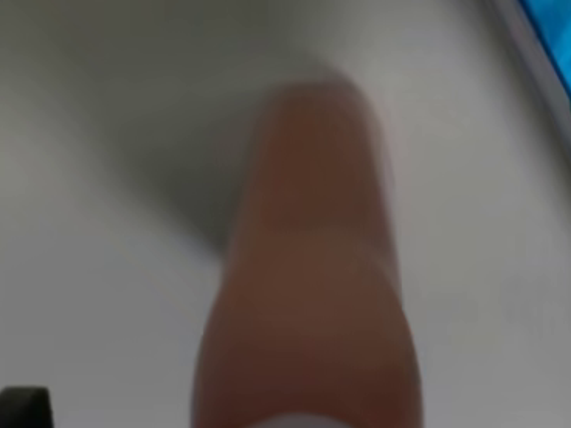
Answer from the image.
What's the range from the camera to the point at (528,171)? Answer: roughly 20.8 centimetres
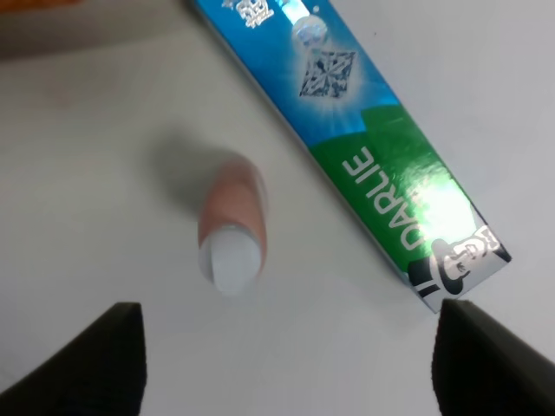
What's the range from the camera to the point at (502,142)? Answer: roughly 33.9 centimetres
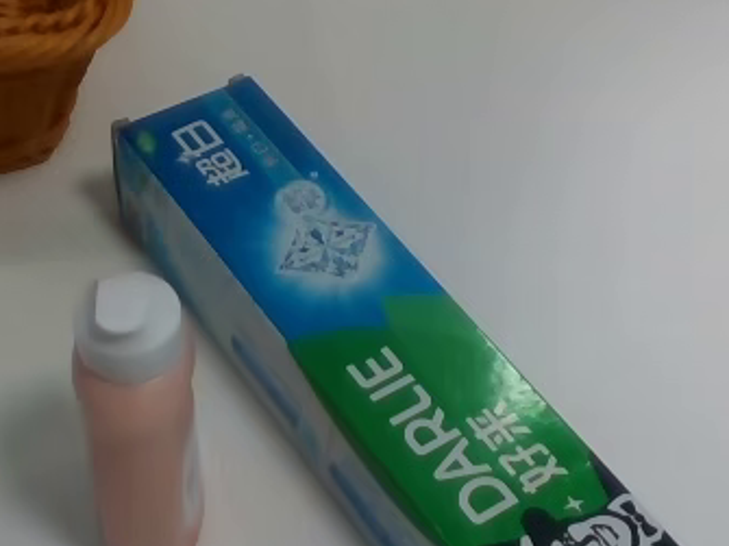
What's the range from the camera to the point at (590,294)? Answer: roughly 49.6 centimetres
